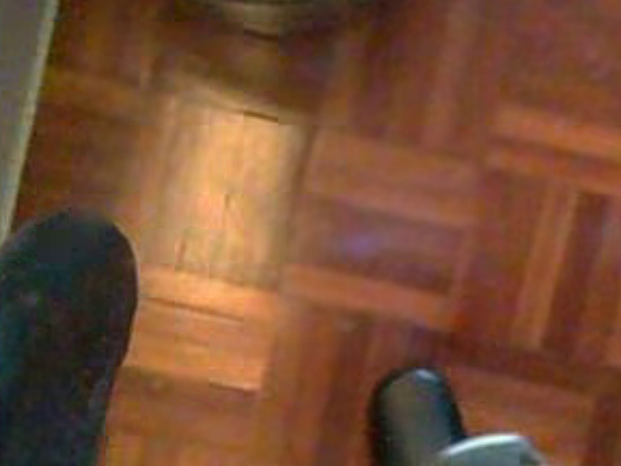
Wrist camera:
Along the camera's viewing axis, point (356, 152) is 653 millimetres out.
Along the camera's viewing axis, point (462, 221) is 654 millimetres out.
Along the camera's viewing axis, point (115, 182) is 660 millimetres out.
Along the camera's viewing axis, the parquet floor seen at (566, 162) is 648 millimetres out.
